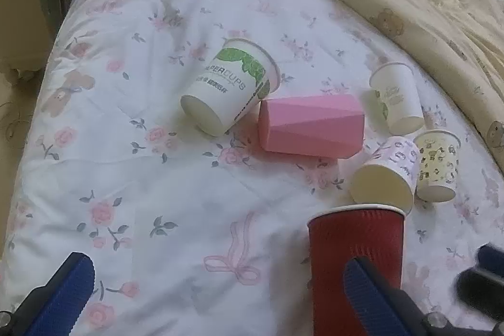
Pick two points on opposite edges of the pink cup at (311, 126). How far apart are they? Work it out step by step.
Real size ≈ 5.9 cm
Edge pixels: (311, 95), (311, 156)
Apparent size = 156 - 95 = 61 px
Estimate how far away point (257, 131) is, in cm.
30.1
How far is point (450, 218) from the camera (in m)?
0.295
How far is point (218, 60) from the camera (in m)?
0.263
